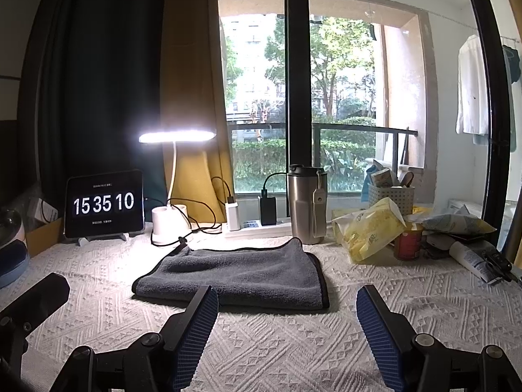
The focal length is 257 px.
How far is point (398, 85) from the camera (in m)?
2.297
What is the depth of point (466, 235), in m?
0.440
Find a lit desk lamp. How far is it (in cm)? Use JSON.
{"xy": [170, 223], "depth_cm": 58.2}
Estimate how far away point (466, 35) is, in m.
1.510
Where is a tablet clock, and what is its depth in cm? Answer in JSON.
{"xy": [104, 204], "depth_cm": 56.5}
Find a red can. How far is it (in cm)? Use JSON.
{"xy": [410, 242], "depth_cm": 43.9}
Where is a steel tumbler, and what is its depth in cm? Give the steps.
Location: (306, 209)
Endpoints: (306, 166), (306, 244)
Apparent span = 244 - 166 = 78 px
Physical span ≈ 16.6 cm
Depth = focal length · physical span / apparent span = 257 · 16.6 / 78 = 54.7 cm
